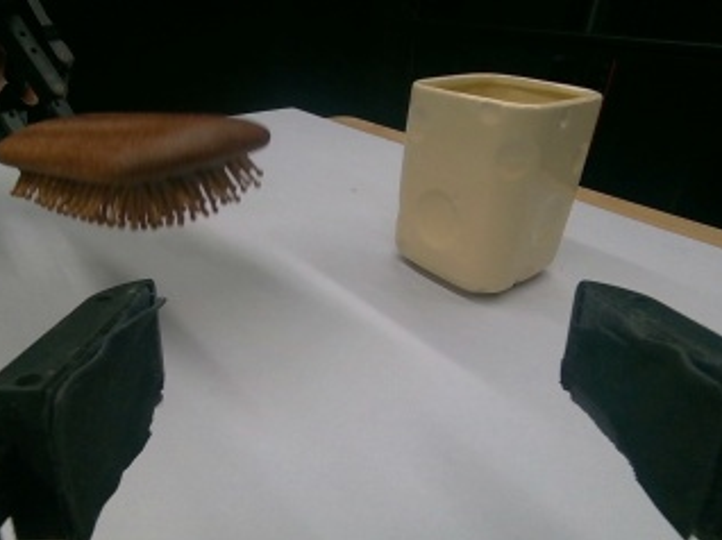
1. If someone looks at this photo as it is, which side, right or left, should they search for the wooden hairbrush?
Left.
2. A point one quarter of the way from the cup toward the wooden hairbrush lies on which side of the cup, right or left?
Left.
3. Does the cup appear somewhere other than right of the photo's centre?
No.
